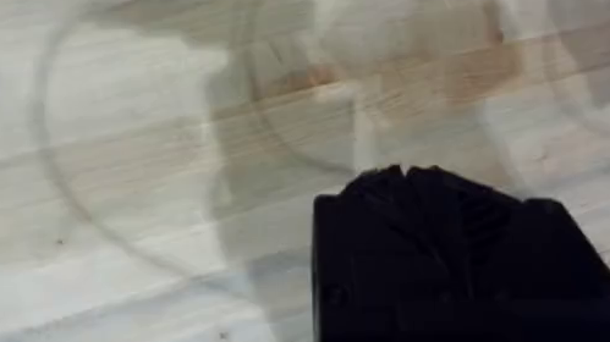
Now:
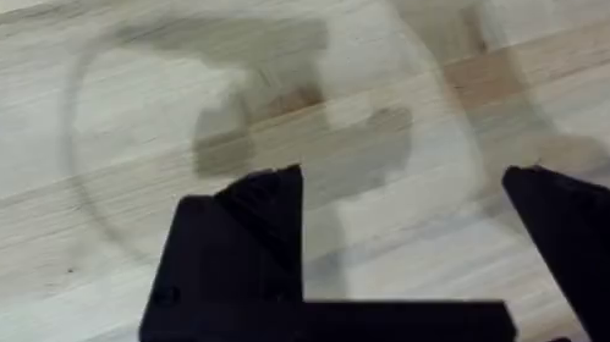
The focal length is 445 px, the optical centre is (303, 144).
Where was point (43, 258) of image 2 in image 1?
[31, 226]
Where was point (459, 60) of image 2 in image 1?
[475, 49]
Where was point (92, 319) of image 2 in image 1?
[80, 293]
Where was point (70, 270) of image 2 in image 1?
[59, 241]
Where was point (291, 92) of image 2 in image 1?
[304, 69]
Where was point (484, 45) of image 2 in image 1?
[501, 36]
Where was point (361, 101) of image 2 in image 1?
[374, 84]
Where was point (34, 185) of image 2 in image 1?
[26, 147]
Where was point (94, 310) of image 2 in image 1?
[83, 284]
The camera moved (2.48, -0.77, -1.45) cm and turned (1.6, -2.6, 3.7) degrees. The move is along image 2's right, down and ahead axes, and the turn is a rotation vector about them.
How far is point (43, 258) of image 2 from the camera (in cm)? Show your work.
In image 1: (31, 226)
Lens distortion: small
With the camera's turn undone = (31, 226) rotated by (-1.6, 2.6, -3.7) degrees = (63, 253)
Parallax in x = 63 − 43 = 20 px
Pixels from centre = 63 − 303 = -240 px
Depth = (focal length × move right − pixels from centre × move ahead) ÷ parallax = (445 × 2.48 − (-240) × (-1.45)) ÷ 20 = (1103.6 − 348) ÷ 20 = 755.6 ÷ 20 = 37.8 cm
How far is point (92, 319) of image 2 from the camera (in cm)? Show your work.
In image 1: (80, 293)
Lens distortion: small
With the camera's turn undone = (80, 293) rotated by (-1.6, 2.6, -3.7) degrees = (113, 317)
Parallax in x = 113 − 92 = 21 px
Pixels from centre = 113 − 303 = -190 px
Depth = (focal length × move right − pixels from centre × move ahead) ÷ parallax = (445 × 2.48 − (-190) × (-1.45)) ÷ 21 = (1103.6 − 275.5) ÷ 21 = 828.1 ÷ 21 = 39.4 cm
